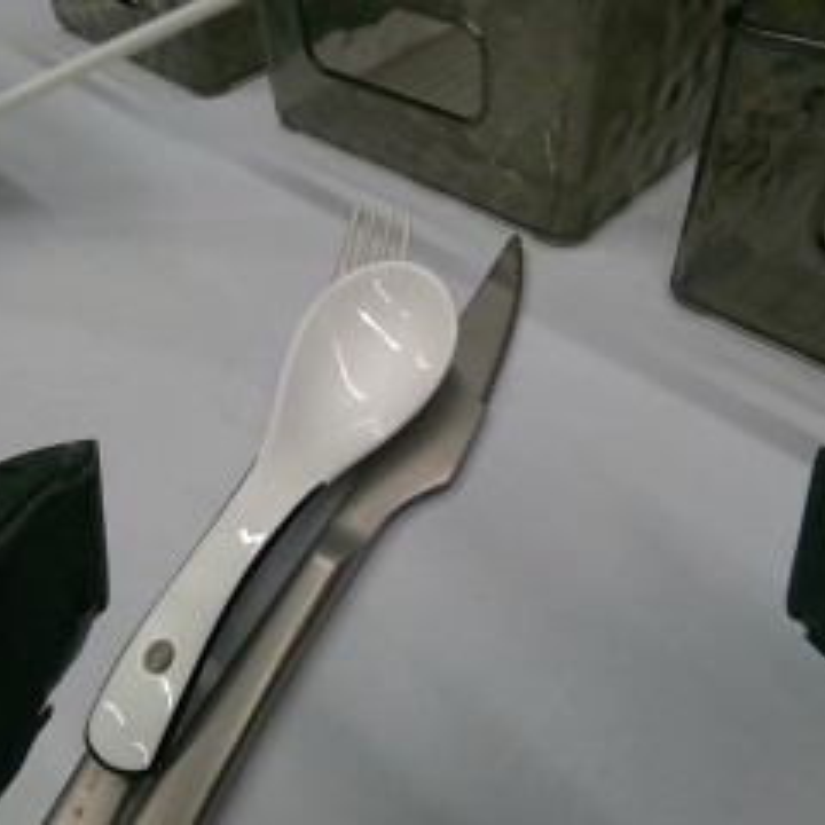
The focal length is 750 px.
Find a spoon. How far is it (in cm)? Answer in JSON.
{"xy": [369, 359], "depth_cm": 19.1}
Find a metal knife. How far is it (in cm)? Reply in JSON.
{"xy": [393, 472], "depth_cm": 18.2}
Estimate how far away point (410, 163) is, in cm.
26.3
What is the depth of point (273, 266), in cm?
24.5
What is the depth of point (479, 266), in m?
0.233
